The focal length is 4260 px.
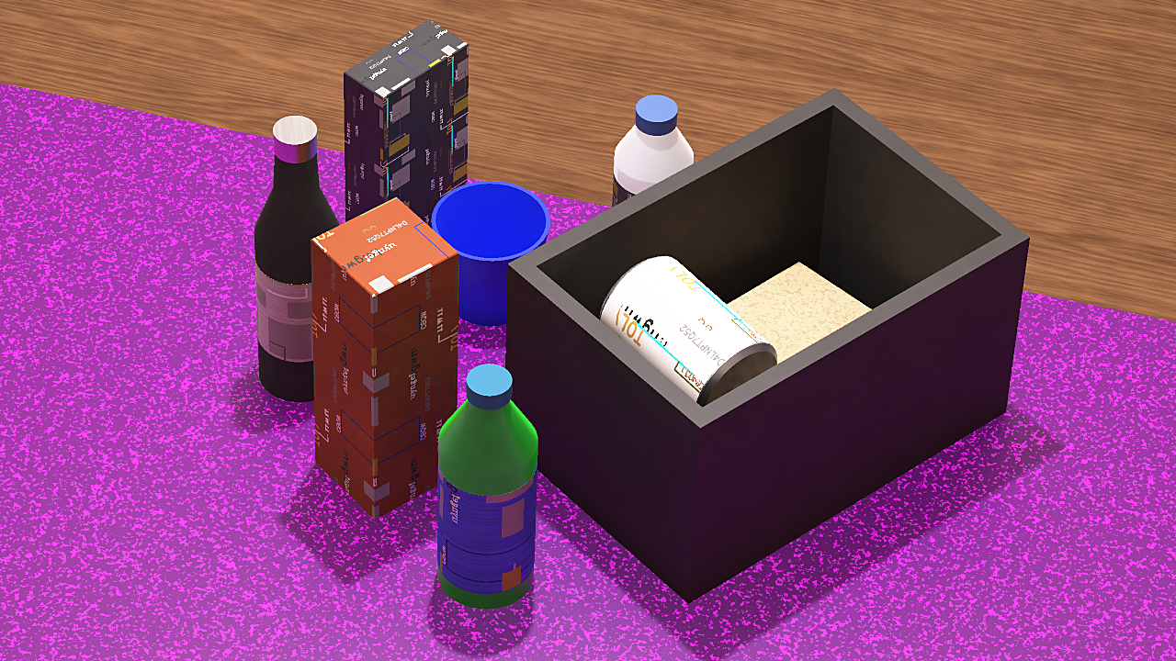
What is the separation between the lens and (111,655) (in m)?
2.849

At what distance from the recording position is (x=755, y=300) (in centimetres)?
302.6

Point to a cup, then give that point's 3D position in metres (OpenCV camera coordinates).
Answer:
[489,241], at (-0.072, -0.065, 3.115)

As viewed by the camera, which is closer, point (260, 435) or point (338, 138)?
point (260, 435)

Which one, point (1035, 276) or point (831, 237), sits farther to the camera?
point (1035, 276)

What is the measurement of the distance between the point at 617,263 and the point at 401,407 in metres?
0.187

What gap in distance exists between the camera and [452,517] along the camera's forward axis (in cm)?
284.0

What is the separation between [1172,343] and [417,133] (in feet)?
1.870

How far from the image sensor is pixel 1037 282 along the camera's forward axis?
167.08 inches

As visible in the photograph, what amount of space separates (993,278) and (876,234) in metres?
0.147

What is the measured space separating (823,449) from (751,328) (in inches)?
3.81

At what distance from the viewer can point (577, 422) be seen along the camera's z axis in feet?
9.545

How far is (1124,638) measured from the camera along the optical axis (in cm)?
288.7

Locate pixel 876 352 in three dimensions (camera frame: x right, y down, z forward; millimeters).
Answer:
(195, 15, 2874)

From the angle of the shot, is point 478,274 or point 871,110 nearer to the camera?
point 478,274

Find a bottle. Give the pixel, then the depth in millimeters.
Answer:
(289, 262), 2933 millimeters

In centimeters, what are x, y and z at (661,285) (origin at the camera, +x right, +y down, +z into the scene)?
(5.0, -3.0, 289.6)

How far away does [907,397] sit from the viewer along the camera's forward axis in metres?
2.936

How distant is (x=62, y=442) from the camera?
2.992m
